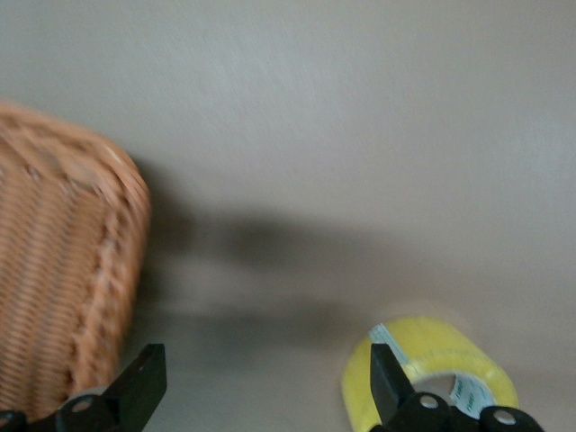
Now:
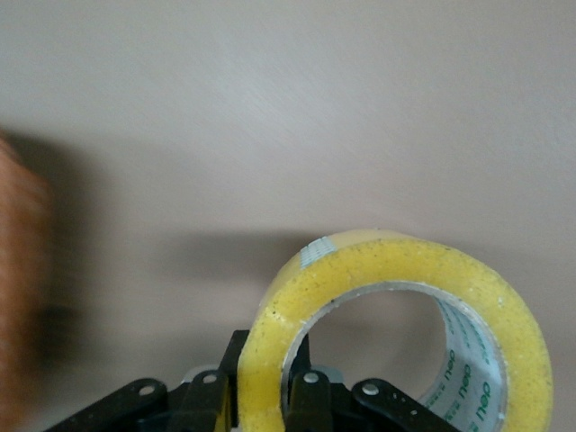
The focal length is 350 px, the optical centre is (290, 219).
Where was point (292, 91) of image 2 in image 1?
[363, 154]
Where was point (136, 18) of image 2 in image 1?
[240, 70]
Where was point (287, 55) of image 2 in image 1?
[364, 124]
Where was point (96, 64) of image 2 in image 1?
[197, 105]
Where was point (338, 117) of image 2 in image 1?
[396, 180]
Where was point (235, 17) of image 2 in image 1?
[326, 85]
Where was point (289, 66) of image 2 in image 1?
[364, 133]
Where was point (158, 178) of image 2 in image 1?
[238, 212]
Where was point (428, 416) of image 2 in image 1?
on the gripper
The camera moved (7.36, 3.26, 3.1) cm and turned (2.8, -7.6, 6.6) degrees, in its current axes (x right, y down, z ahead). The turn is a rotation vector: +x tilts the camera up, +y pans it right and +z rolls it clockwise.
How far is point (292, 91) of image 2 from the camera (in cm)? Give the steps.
Same point in image 1: (363, 154)
Lens distortion: small
With the camera's turn undone = (363, 154) rotated by (-2.8, 7.6, -6.6) degrees = (405, 159)
Disparity in x = 405 − 292 = 113 px
Pixels from centre = 405 − 290 = 115 px
Depth = (focal length × move right − pixels from centre × move ahead) / disparity = (350 × 7.36 − 115 × 3.1) / 113 = (2576 − 356.5) / 113 = 2219.5 / 113 = 19.6 cm
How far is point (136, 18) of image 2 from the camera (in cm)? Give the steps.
Same point in image 1: (240, 70)
Lens distortion: small
With the camera's turn undone = (240, 70) rotated by (-2.8, 7.6, -6.6) degrees = (272, 95)
Disparity in x = 272 − 136 = 136 px
Pixels from centre = 272 − 290 = -18 px
Depth = (focal length × move right − pixels from centre × move ahead) / disparity = (350 × 7.36 − (-18) × 3.1) / 136 = (2576 − (-55.8)) / 136 = 2631.8 / 136 = 19.4 cm
